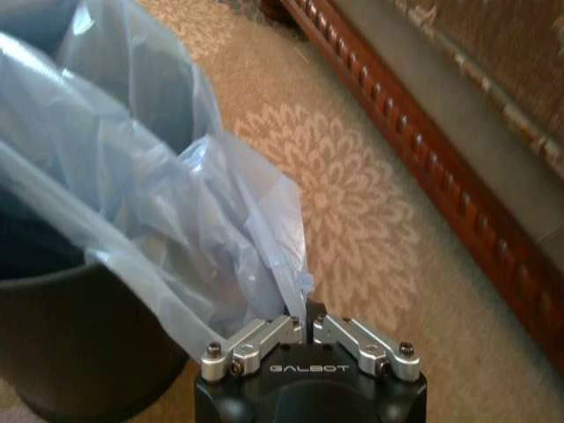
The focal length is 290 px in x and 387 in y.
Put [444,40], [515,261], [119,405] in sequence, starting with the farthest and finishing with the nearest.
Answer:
1. [515,261]
2. [444,40]
3. [119,405]

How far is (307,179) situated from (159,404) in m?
0.392

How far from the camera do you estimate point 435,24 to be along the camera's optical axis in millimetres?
405

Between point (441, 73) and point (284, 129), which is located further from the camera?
point (284, 129)

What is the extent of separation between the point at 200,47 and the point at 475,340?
30.09 inches

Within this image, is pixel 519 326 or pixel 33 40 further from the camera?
pixel 519 326

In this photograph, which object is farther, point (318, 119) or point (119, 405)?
point (318, 119)

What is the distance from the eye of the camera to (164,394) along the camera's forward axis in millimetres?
358

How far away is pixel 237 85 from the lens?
2.222 ft

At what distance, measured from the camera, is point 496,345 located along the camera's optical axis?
52.7cm

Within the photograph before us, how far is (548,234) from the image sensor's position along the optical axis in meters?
0.421

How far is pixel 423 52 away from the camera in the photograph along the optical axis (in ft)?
1.644

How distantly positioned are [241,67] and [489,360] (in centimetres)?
70.0

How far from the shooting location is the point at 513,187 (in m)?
0.441

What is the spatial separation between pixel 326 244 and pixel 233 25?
554mm

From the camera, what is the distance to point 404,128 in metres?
0.554

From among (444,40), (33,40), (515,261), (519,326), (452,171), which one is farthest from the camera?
(519,326)

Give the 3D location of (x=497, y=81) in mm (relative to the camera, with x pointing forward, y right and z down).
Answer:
(362, 271, -129)

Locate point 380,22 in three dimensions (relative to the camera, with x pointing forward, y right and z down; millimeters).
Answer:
(553, 185, -283)

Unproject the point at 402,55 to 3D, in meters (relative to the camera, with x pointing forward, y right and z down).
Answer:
(0.535, 0.221, -0.227)

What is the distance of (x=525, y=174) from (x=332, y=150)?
34.9 centimetres

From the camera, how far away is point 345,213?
22.87 inches

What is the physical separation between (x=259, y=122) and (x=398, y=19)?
31.1 centimetres
